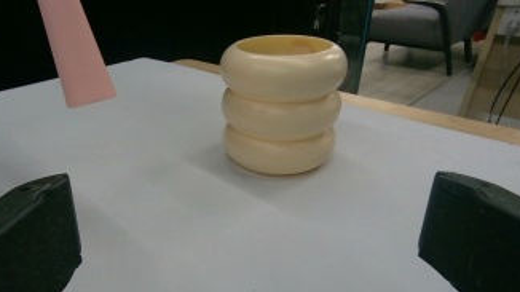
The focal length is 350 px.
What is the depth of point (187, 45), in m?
1.040
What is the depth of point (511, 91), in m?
1.202
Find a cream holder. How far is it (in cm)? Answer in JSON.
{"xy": [284, 102], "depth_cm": 26.5}
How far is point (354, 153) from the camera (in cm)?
33.1
